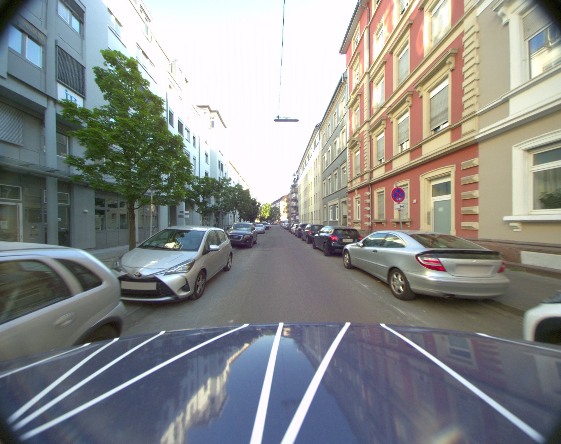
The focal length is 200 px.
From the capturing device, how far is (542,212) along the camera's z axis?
17.7ft

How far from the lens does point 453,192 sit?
740 centimetres

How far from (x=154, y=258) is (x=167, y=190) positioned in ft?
18.4

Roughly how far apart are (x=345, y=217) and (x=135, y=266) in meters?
18.8

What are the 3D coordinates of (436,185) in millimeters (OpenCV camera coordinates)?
(6717, -1668, 8529)

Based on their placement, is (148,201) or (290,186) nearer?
(148,201)

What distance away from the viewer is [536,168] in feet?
17.8

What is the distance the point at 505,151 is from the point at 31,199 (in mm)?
19324

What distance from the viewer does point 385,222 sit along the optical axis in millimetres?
11940

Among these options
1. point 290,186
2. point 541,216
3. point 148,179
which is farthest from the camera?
point 290,186

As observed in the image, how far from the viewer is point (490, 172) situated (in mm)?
6175

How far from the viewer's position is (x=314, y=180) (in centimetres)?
3356

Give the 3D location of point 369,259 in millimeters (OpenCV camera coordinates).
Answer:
(2289, 914, 5136)

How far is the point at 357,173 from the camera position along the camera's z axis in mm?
16058

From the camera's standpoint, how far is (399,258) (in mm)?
4025

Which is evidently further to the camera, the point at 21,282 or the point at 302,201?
the point at 302,201

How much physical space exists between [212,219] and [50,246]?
2325 centimetres

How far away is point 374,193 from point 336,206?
30.1 ft

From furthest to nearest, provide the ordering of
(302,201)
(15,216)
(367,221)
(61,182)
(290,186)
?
1. (290,186)
2. (302,201)
3. (367,221)
4. (15,216)
5. (61,182)

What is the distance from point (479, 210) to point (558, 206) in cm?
160

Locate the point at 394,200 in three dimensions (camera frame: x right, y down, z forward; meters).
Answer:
(4.09, -0.85, 7.16)

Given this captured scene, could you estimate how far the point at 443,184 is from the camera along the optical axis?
26.8 feet

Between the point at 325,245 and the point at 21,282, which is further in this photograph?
the point at 325,245
